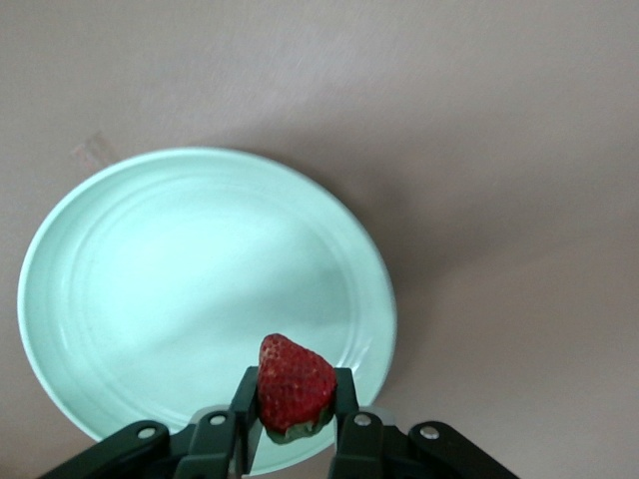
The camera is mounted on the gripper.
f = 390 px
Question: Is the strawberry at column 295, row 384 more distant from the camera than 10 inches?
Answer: no

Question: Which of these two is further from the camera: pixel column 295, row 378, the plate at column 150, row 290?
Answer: the plate at column 150, row 290

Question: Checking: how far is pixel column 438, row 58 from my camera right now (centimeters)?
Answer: 19.4 centimeters

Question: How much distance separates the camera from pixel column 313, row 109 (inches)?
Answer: 7.9 inches

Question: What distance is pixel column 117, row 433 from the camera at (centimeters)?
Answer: 10.9 centimeters

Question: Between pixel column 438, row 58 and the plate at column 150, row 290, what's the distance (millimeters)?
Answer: 200 millimeters

